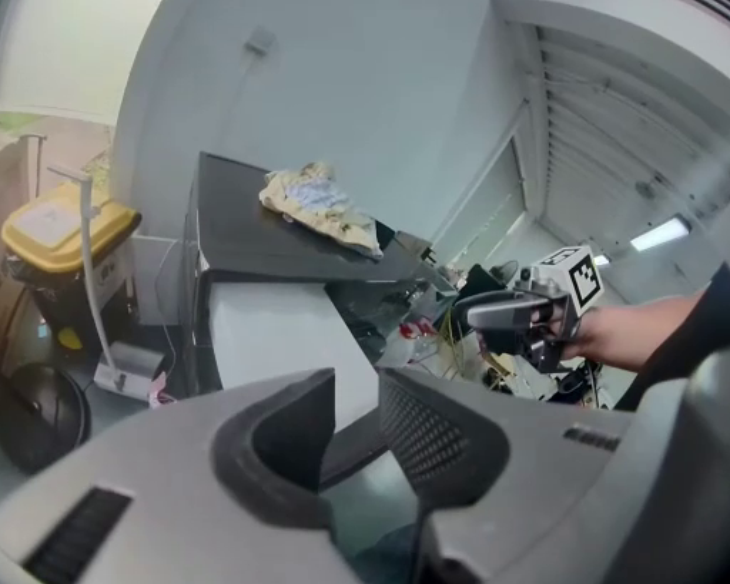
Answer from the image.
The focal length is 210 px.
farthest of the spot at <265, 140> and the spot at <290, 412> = the spot at <265, 140>
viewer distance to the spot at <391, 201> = 1.36 metres
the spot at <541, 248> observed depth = 4.32 metres
